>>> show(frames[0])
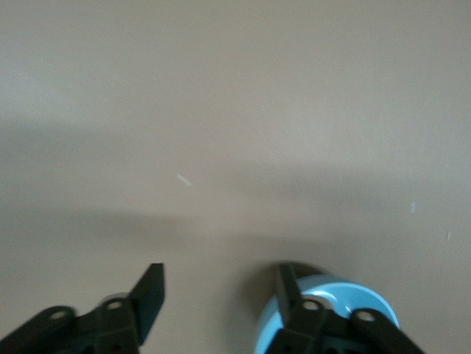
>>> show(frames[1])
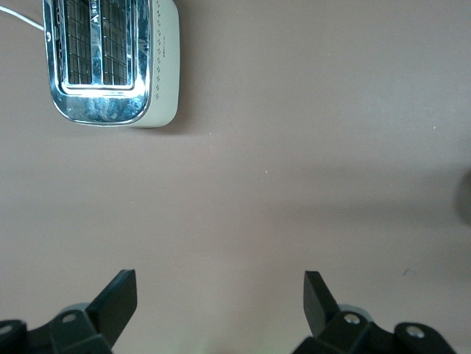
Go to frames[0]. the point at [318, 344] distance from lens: 9.0 cm
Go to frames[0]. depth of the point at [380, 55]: 26.1 cm
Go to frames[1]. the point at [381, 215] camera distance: 59.1 cm
